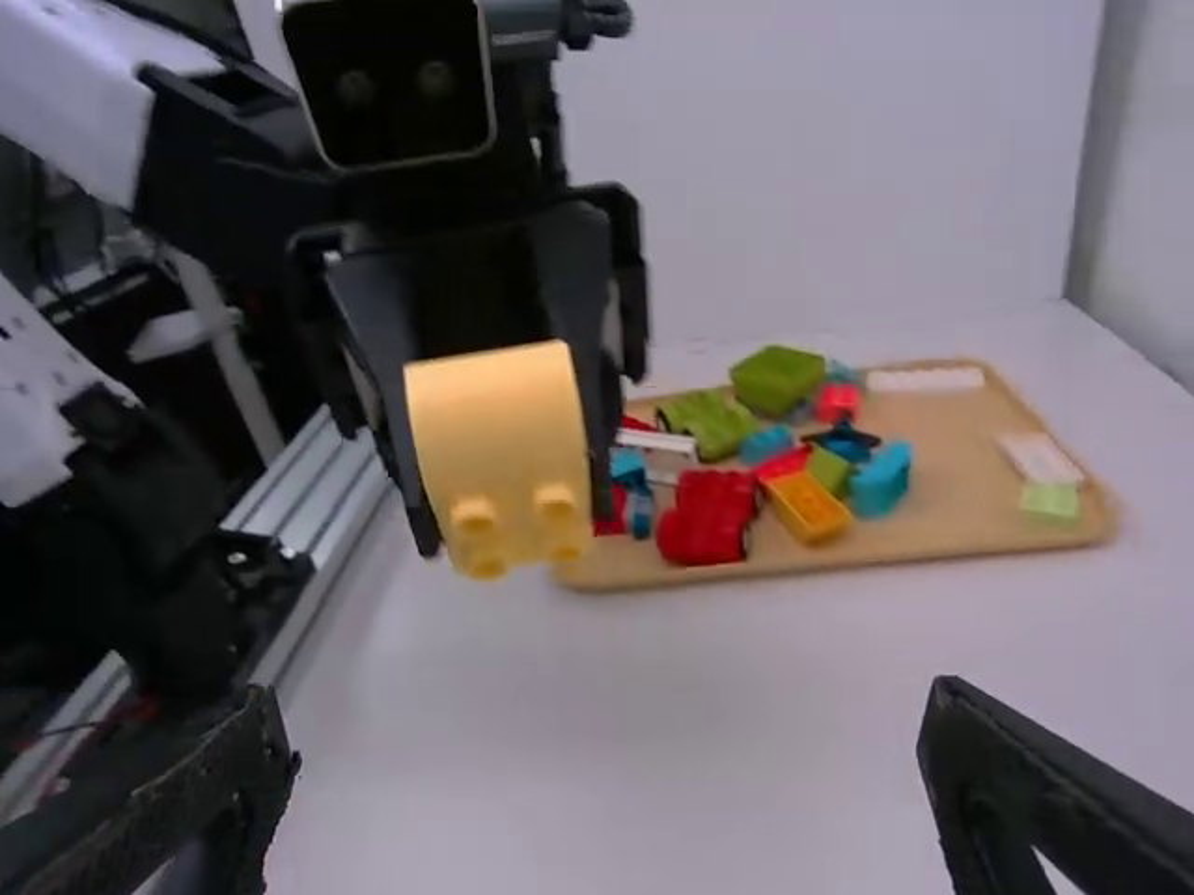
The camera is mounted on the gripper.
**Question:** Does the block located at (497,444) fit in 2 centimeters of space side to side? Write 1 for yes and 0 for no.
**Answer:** 0

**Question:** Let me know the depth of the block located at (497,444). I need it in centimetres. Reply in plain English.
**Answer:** I'd say 13.4 centimeters.

